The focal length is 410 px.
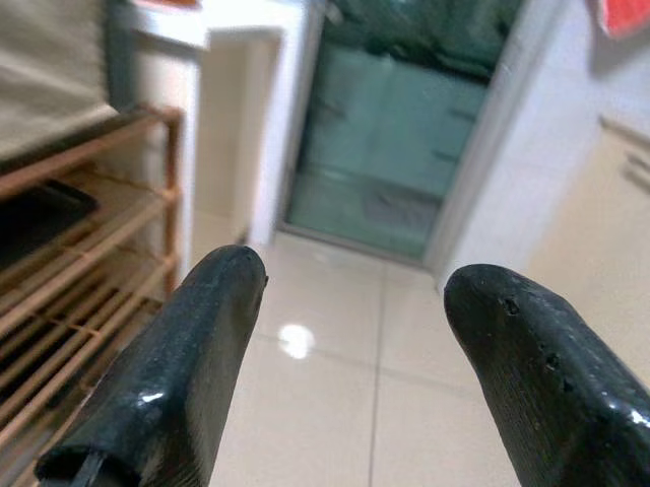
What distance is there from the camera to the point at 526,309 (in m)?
0.072

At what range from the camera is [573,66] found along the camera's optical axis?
0.986 metres

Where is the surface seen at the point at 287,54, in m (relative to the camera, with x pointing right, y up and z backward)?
(-0.099, 0.528, -1.142)

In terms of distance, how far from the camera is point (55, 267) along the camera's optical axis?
623 mm

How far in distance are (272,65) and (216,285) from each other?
3.943ft

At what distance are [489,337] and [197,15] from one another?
2.643 ft

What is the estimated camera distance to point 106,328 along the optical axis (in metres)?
0.805

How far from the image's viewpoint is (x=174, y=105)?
31.97 inches

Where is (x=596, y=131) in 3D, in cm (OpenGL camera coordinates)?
(68.6, 27.9, -101.6)

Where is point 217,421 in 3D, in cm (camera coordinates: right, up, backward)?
(-1.8, -3.1, -7.2)

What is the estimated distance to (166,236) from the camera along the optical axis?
0.923 m

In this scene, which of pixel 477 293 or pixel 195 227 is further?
pixel 195 227

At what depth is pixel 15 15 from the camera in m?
0.443

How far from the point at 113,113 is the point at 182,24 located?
221mm

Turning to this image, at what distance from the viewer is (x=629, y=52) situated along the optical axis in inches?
37.09

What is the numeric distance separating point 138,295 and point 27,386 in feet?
0.891

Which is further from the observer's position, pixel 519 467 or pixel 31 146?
pixel 31 146

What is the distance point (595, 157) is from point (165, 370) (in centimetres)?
117.7

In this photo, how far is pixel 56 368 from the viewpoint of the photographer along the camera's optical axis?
0.717 m

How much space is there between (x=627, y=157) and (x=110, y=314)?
1146 millimetres

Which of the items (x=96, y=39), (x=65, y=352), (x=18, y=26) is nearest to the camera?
(x=18, y=26)

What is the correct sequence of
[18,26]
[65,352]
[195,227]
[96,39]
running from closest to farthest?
[18,26]
[96,39]
[65,352]
[195,227]

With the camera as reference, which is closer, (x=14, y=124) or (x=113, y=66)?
(x=14, y=124)
